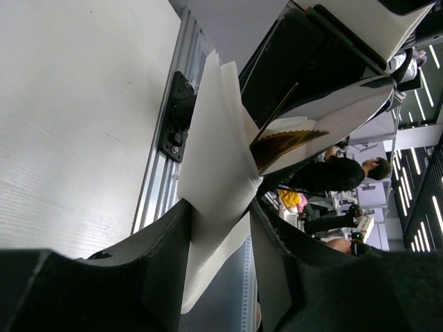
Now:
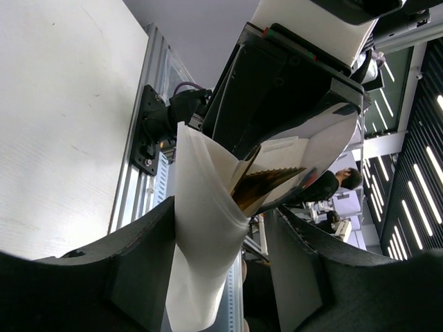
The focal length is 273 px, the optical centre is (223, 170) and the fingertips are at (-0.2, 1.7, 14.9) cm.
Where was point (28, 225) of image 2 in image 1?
[65, 207]
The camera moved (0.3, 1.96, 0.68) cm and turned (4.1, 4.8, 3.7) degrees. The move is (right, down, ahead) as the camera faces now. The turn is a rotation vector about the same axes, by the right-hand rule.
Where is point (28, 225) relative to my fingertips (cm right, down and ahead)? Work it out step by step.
In image 1: (65, 207)
Lens distortion: small
With the camera's turn undone = (65, 207) rotated by (-4.1, -4.8, -3.7) degrees = (34, 241)
Parallax in y = 241 - 225 = 16 px
Pixels from centre = 241 - 170 = 71 px
Depth = (focal length * move down - pixels from centre * move ahead) / parallax = (273 * 1.96 - 71 * 0.68) / 16 = (535.08 - 48.28) / 16 = 486.8 / 16 = 30.4 cm
Right of the camera ~ -22.1 cm
Down from the camera ~ 6.2 cm
From the fingertips = (right, down, depth) - fingertips = (-22.1, 6.2, 30.4) - (-0.2, 1.7, 14.9) = (-21.9, 4.5, 15.5) cm
Between the fingers? no
